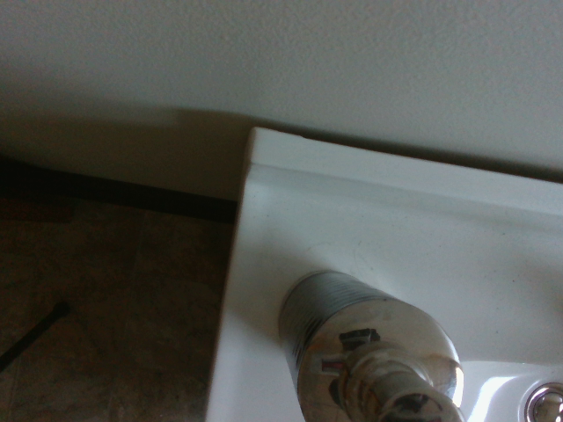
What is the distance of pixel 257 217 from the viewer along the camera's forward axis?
0.35 meters

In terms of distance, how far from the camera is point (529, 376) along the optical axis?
0.36m

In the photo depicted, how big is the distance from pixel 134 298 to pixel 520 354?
98.2 centimetres

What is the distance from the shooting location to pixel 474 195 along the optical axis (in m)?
0.30

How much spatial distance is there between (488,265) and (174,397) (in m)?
1.00

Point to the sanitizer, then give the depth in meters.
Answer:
(369, 352), 0.189 meters

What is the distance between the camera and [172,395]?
1.20 metres

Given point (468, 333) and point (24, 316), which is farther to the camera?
point (24, 316)

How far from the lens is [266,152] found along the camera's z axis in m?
0.29

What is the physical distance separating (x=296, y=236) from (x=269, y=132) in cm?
9.0

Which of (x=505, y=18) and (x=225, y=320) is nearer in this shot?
(x=505, y=18)

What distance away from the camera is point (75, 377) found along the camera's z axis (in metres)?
1.19

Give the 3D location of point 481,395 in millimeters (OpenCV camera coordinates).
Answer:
(133, 127, 361)

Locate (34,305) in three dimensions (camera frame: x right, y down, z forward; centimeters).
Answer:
(-55.1, 22.2, 119.7)

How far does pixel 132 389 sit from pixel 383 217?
1016 millimetres

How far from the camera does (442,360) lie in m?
0.20

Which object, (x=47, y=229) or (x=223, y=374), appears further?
(x=47, y=229)

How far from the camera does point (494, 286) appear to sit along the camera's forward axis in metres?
0.36
